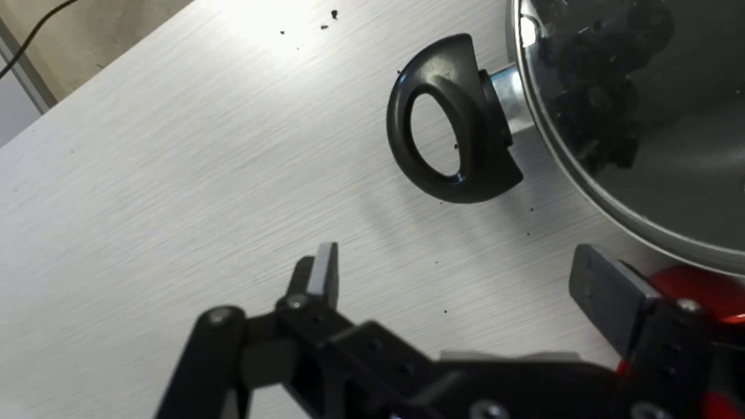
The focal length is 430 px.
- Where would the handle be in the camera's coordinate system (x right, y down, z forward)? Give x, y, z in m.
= (0.032, -0.064, 0.202)
